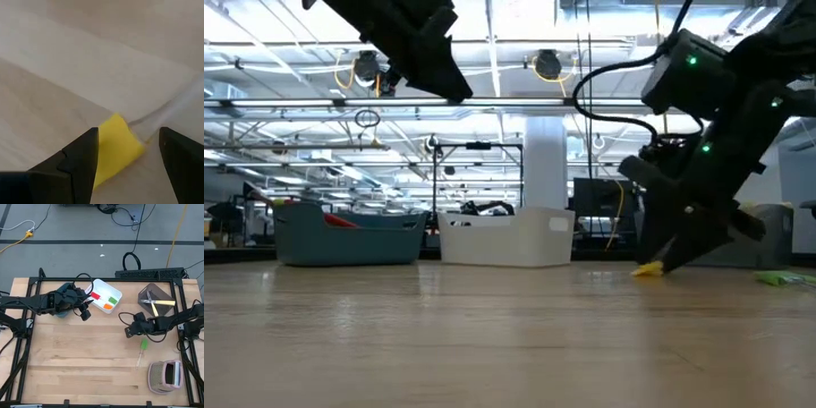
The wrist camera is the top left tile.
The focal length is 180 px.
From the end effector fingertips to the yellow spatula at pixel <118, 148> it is 1.2 cm.
